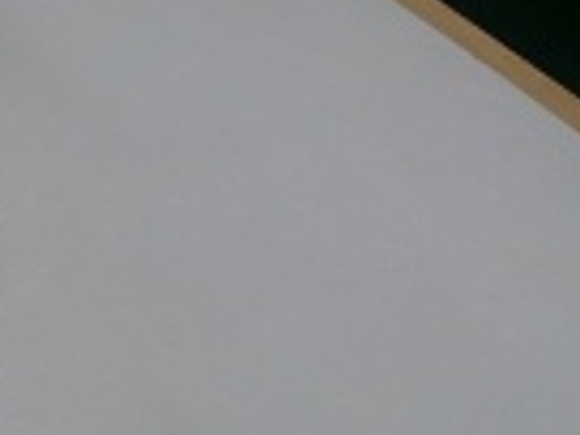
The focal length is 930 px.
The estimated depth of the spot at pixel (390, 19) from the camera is 47.8 centimeters.
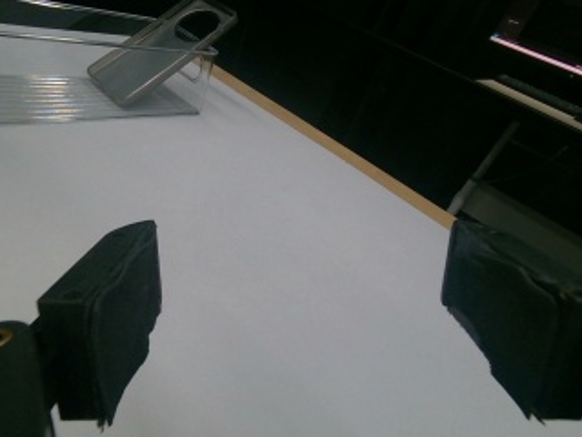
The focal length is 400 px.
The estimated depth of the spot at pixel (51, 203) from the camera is 25.5 centimeters.
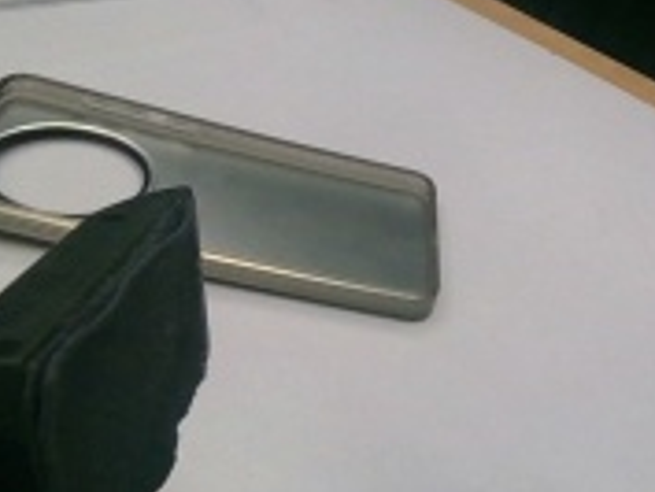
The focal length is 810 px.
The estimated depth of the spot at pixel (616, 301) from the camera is 29.2 centimeters.
